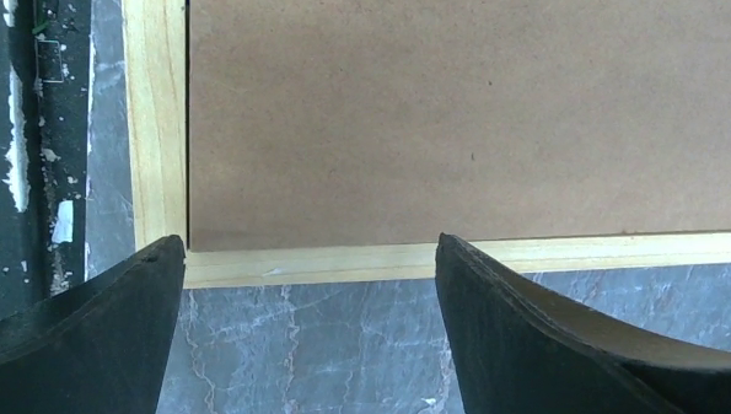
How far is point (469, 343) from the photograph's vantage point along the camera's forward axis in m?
0.121

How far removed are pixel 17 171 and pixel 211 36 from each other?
0.069 metres

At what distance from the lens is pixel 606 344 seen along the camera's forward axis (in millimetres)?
78

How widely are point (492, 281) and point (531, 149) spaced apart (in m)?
0.096

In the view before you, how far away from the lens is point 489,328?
10.8cm

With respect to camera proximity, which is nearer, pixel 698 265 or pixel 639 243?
pixel 639 243

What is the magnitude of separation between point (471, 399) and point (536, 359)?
0.040 meters

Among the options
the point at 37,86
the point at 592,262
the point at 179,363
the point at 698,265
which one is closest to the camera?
the point at 37,86

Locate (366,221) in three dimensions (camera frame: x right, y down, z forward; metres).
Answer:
(0.000, 0.005, 0.183)

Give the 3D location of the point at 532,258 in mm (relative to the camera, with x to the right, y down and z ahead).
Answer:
(64, 20, 214)

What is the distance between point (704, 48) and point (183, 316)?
204 millimetres

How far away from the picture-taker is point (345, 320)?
21.2 centimetres

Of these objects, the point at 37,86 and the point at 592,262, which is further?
the point at 592,262

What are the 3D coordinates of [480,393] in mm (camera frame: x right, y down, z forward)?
(24, 39, 114)

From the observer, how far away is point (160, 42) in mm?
135

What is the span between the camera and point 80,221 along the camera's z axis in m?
0.175

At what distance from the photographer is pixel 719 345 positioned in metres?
0.296

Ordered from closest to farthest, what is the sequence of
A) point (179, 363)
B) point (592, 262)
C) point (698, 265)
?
point (179, 363)
point (592, 262)
point (698, 265)

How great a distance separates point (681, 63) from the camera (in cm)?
19.0

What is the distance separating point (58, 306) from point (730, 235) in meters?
0.259

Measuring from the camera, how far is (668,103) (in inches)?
7.79

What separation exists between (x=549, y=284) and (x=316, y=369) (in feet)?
0.345

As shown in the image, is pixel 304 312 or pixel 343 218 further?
pixel 304 312
